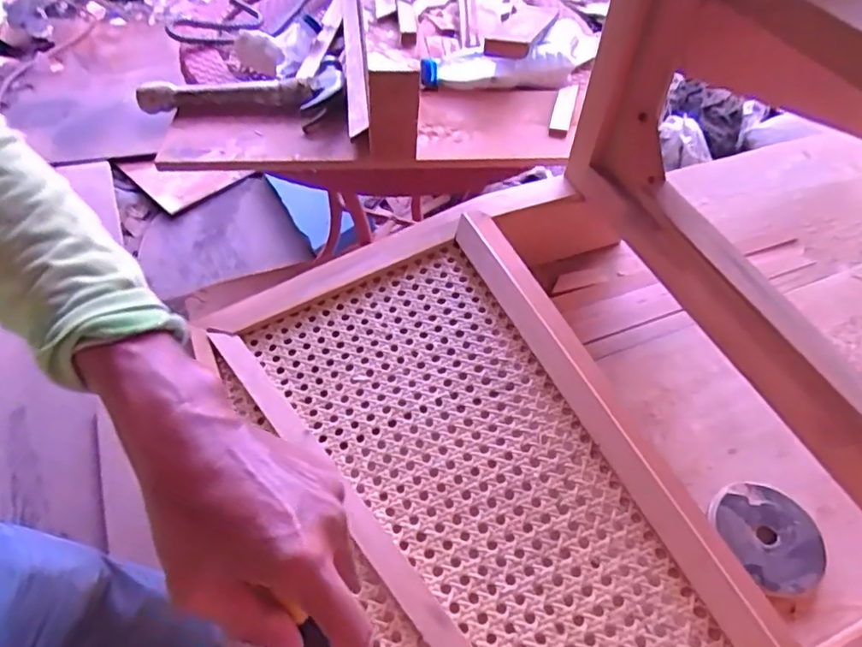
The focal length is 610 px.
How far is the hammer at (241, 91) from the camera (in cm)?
67.2
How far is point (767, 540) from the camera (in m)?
0.475
